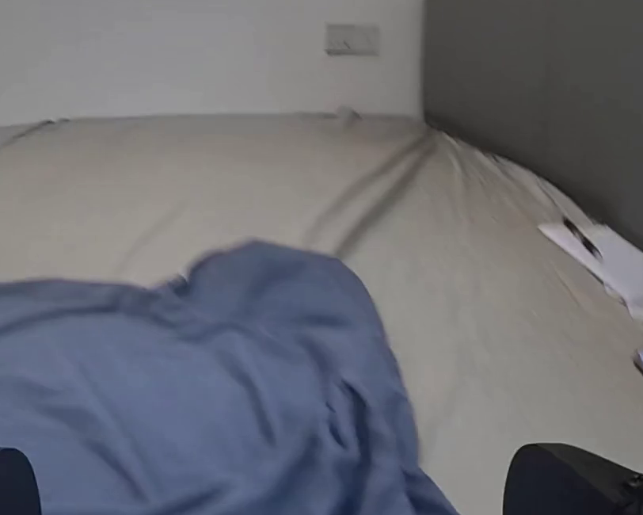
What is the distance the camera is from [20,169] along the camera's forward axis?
33.01 inches

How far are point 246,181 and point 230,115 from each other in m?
0.699

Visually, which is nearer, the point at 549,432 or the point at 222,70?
the point at 549,432

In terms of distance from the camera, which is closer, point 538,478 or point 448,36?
point 538,478

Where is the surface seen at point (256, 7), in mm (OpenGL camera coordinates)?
(-195, 791, -1268)

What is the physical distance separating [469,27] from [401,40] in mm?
398

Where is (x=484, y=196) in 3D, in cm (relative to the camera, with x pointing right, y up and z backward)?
(29.1, 10.6, -76.5)

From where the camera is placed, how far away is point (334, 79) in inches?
55.83

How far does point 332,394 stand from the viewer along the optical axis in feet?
1.033

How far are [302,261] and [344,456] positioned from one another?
238 millimetres

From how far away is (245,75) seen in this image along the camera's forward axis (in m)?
1.367

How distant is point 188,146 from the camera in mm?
1005

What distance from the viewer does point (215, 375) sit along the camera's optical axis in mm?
337

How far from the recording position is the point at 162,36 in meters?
1.261

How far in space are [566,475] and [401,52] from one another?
1.535 metres

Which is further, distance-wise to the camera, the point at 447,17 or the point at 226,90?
the point at 226,90

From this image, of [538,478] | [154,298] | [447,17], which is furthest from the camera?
[447,17]

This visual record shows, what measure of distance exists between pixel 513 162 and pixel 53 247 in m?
0.901

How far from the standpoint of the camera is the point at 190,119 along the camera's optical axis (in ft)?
4.279

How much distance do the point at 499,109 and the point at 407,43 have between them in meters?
0.590

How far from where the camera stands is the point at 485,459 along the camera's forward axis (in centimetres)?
28.6

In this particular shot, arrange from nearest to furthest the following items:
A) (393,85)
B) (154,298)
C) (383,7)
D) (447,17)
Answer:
1. (154,298)
2. (447,17)
3. (383,7)
4. (393,85)

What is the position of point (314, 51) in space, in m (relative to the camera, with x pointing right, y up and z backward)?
(-0.013, 0.670, -1.364)
